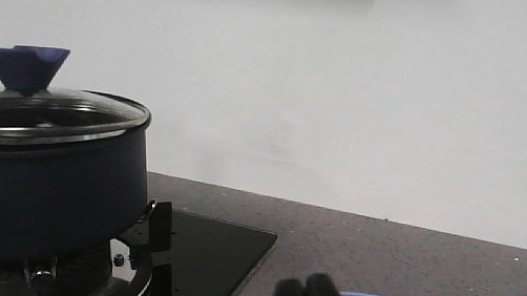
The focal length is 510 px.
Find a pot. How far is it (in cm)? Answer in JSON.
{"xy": [57, 167], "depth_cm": 33.0}
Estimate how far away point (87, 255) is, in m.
0.400
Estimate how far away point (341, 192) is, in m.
0.632
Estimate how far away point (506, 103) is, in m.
0.540
